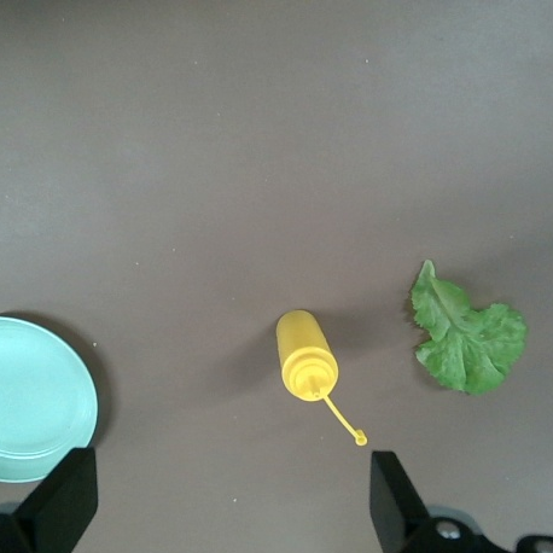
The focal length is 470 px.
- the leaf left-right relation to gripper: right
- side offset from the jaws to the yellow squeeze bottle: 5 centimetres to the right
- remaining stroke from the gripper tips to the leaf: 36 centimetres
